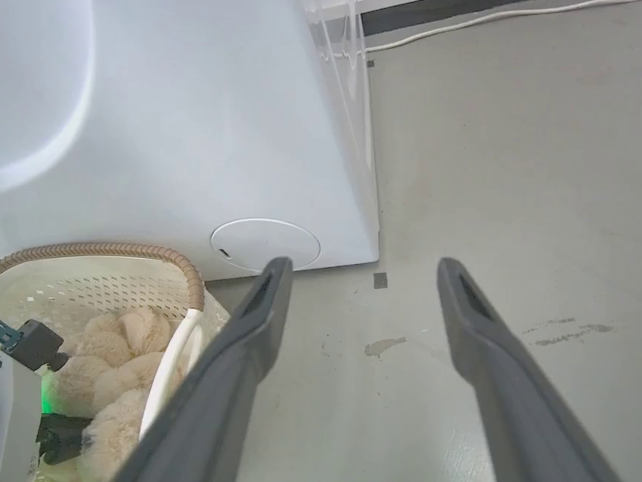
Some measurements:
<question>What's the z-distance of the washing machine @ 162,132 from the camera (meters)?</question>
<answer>approx. 0.265 m</answer>
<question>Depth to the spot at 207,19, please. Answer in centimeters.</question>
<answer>approx. 19.8 cm</answer>
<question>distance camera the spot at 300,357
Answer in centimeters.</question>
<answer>approx. 42.5 cm</answer>
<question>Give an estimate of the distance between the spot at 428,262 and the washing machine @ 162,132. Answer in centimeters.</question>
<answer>approx. 31.5 cm</answer>
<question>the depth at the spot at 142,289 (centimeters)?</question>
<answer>approx. 43.1 cm</answer>
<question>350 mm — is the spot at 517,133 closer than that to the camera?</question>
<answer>no</answer>
